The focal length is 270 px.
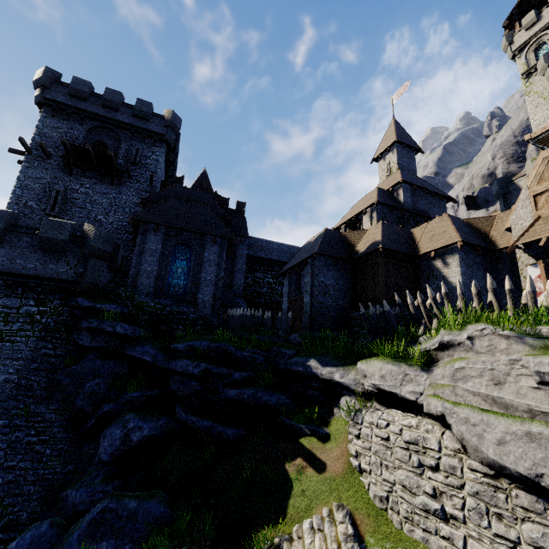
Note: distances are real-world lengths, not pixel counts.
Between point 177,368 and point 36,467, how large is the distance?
8.40 meters

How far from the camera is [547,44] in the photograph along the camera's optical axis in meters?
34.0

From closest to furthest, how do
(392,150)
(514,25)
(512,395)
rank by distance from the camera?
(512,395), (392,150), (514,25)

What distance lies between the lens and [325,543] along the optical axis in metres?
7.26

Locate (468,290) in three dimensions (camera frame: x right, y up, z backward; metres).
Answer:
(11.19, -0.91, -15.81)

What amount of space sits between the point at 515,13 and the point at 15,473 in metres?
70.0

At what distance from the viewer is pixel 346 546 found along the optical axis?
22.2 feet

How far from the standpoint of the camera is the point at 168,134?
86.4ft

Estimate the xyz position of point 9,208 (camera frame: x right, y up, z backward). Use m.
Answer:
(-19.99, 5.02, -20.73)

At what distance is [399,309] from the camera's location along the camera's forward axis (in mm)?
12039

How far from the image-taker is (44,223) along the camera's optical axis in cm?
1577

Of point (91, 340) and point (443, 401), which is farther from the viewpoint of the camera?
point (91, 340)

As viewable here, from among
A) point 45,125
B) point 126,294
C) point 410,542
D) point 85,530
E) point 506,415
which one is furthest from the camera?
point 45,125

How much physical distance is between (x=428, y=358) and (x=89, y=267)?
17882 millimetres

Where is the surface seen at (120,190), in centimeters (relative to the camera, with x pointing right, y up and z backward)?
(-1348, 740, -2403)

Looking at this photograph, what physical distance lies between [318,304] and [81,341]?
46.6 feet

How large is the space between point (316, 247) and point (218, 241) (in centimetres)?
718

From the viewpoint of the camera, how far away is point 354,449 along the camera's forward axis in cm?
923

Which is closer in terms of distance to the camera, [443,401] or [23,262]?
[443,401]

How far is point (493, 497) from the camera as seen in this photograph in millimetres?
5871

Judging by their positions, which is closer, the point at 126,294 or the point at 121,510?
the point at 121,510

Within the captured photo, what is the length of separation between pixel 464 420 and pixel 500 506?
5.37 feet

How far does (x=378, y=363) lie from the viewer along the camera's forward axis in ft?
31.1
